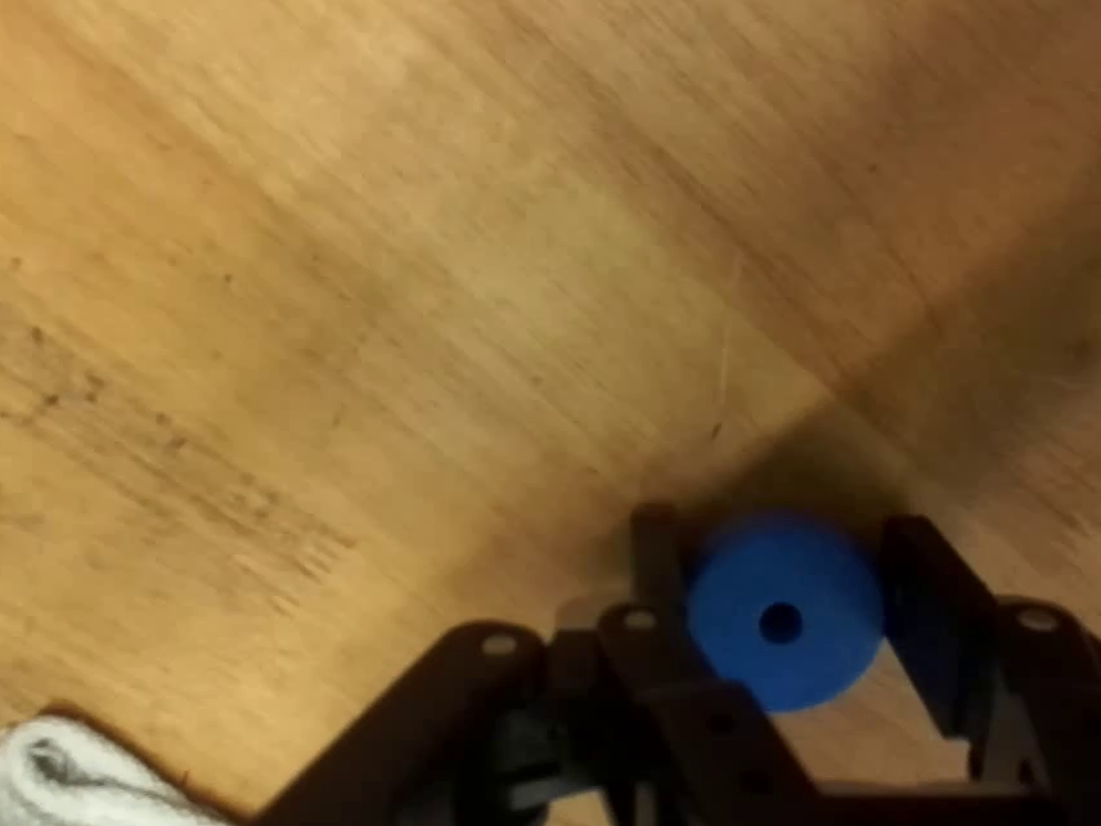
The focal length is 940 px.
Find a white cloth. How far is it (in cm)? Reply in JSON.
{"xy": [45, 822], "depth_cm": 18.7}
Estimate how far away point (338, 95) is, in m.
0.15
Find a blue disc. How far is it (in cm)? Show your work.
Position in the image: (789, 591)
Opposite edges: (733, 529), (843, 691)
Span in pixels = √((843 - 733)² + (691 - 529)²) = 196 px
Real span ≈ 3.5 cm
Depth = focal length · real span / span in pixels = 940 · 3.5 / 196 = 16.8 cm
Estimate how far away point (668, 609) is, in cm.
13.0
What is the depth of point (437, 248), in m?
0.16
